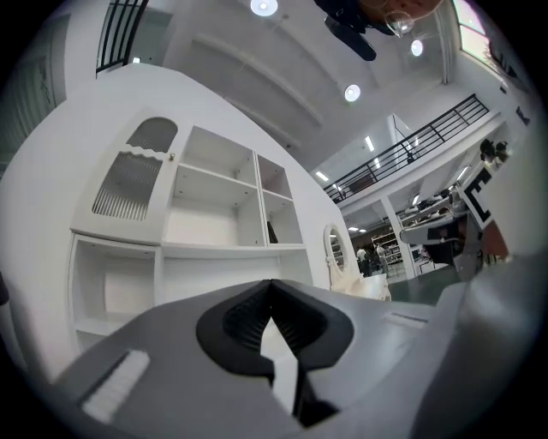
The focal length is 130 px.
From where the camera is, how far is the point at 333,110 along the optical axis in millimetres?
3709

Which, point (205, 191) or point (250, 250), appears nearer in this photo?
point (250, 250)

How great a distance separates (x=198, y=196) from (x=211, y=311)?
0.691 metres

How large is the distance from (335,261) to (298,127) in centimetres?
521.0

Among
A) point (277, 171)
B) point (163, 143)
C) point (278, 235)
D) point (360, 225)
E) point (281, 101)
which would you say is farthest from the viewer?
point (360, 225)

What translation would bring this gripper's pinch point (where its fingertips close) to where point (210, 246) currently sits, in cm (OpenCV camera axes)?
(-20.4, 4.5, 28.9)

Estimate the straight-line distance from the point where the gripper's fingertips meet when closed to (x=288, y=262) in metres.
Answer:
0.751

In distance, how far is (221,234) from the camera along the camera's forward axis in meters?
0.691

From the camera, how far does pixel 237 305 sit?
0.071 metres

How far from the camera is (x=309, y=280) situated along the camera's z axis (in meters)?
0.670

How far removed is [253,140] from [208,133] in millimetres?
858

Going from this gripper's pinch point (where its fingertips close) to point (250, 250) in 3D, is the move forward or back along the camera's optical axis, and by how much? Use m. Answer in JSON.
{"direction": "forward", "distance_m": 0.400}

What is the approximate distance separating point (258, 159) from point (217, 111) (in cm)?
99.2

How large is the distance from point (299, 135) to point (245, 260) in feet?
18.390

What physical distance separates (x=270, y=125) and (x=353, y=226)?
5874 mm

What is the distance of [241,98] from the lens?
3392 millimetres

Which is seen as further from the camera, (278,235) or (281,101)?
(281,101)

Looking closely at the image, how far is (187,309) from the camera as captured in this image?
2.36 inches

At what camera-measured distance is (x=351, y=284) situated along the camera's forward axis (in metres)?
1.163

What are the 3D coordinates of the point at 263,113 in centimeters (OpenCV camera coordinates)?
(-22.7, -377.3, 398.9)

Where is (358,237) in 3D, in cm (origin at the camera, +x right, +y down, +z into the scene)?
(473.4, 108.7, 606.1)

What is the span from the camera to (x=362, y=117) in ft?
11.667

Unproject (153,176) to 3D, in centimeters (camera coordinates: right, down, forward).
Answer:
(-39.0, -13.7, 33.8)

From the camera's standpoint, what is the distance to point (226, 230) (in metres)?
0.722

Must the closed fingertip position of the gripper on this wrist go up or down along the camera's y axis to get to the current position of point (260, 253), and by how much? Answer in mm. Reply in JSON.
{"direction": "down", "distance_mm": 127}

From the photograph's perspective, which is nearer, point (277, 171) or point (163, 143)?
point (163, 143)

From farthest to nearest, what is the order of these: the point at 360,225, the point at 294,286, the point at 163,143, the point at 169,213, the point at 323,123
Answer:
the point at 360,225
the point at 323,123
the point at 169,213
the point at 163,143
the point at 294,286
